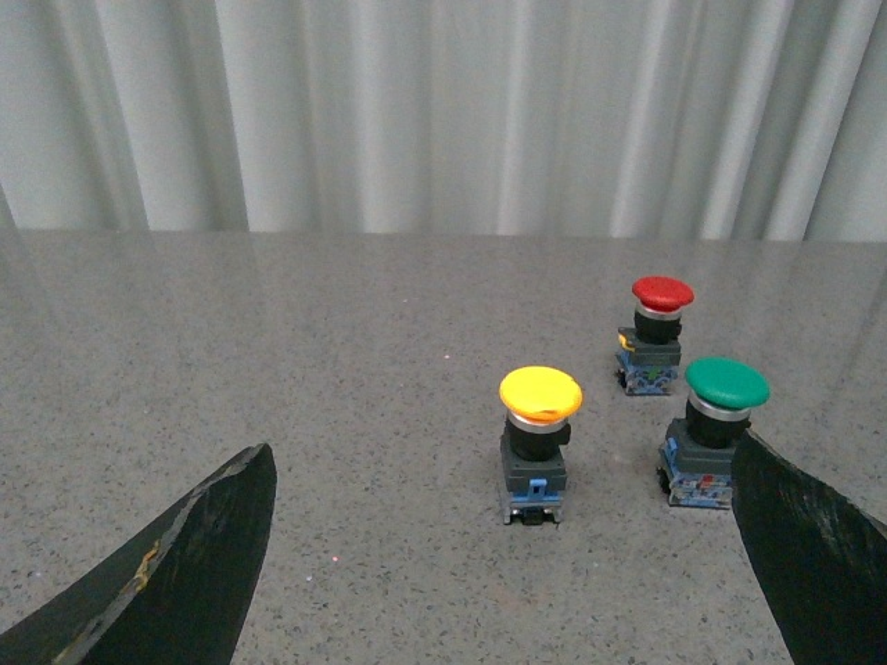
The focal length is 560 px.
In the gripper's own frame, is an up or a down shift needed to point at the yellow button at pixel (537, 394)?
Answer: down
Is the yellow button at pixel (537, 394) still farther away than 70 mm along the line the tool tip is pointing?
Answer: yes
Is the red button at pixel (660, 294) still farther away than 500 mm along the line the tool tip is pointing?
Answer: no
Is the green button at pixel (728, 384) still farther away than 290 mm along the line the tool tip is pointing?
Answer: no
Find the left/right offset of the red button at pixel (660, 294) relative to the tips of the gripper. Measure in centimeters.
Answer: 12.8 cm right
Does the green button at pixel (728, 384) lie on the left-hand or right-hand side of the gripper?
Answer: right
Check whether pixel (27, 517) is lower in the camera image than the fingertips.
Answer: yes
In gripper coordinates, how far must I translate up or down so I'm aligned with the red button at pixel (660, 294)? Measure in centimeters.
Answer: 8.2 cm down
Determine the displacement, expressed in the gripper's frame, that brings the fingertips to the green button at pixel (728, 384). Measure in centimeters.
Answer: 12.5 cm right / 8.1 cm down / 13.6 cm forward
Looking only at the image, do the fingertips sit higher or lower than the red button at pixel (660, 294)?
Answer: lower
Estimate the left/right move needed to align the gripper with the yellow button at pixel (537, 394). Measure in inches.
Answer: 1.3 in right
